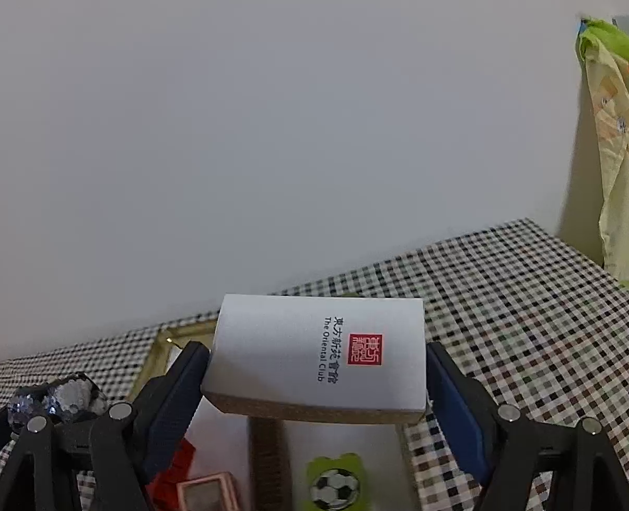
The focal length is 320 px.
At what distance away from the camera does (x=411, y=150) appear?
31.1cm

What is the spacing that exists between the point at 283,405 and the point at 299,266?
0.26 m

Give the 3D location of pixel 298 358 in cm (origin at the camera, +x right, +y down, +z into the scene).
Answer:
(-0.5, 3.4, 10.2)

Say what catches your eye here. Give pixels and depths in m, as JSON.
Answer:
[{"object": "green football block", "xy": [335, 490], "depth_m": 0.132}, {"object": "red seal", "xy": [365, 350], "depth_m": 0.101}, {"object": "brown comb", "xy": [270, 464], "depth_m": 0.171}, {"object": "checked cloth", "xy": [544, 318], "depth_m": 0.228}]

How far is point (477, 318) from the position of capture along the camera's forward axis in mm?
254

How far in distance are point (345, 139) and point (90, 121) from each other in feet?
0.83

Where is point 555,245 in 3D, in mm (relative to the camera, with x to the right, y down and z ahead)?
(287, -11, 305)

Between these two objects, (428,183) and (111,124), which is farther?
(428,183)

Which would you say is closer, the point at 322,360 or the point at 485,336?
the point at 322,360

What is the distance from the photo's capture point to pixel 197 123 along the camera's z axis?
0.26m

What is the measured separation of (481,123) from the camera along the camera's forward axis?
303mm

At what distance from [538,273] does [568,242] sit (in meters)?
0.23

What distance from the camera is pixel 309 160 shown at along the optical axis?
301mm

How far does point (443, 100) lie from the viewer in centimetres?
28.7

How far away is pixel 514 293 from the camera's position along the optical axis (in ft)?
0.87

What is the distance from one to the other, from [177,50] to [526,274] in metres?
0.40

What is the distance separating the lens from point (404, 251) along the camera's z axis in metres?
0.37

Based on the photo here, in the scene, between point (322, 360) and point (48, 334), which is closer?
point (322, 360)
